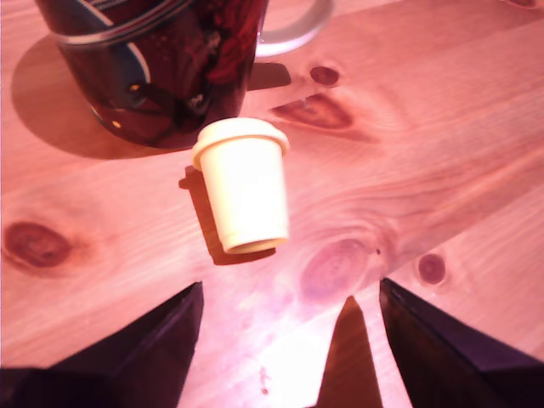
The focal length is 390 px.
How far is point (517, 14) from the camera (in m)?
0.256
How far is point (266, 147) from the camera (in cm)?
13.5
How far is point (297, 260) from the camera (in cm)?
14.9
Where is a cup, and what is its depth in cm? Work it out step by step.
Pixel: (236, 152)
Endpoints: (240, 117), (240, 252)
Apparent span = 252 − 117 = 135 px
True span ≈ 4.8 cm
Depth = focal length × true span / apparent span = 390 × 4.8 / 135 = 13.9 cm
